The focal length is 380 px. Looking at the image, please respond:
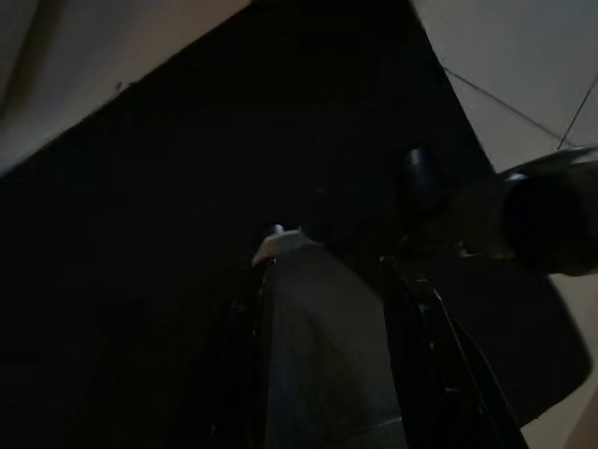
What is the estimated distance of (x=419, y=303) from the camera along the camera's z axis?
82 millimetres

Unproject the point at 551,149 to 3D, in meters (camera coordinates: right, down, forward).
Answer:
(0.480, -0.147, 0.702)

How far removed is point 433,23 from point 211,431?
0.728 meters

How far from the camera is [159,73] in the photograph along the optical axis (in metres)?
0.626

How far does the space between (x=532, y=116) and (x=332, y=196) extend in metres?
0.405

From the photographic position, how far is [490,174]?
688 mm

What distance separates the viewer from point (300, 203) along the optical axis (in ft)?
2.171

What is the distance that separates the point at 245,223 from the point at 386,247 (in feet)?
0.849

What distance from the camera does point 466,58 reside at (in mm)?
649

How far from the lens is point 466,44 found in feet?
2.112

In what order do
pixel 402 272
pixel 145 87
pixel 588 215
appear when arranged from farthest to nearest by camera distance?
pixel 145 87 > pixel 588 215 > pixel 402 272

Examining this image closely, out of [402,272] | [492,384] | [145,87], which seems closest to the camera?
[492,384]

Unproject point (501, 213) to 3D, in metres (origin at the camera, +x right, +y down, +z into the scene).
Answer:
(0.194, -0.012, 0.356)

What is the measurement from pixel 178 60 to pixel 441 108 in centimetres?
46.4

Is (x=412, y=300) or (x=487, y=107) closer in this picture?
(x=412, y=300)

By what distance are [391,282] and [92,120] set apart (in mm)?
674

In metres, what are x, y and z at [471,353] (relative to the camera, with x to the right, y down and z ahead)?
(0.033, 0.025, 0.072)

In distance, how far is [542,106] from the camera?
68.3 centimetres

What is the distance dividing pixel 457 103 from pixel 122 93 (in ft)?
1.914

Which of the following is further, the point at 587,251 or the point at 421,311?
the point at 587,251

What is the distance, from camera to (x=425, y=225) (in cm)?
58.8

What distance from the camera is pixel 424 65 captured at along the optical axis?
64.0 cm

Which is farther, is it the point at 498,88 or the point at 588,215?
the point at 498,88
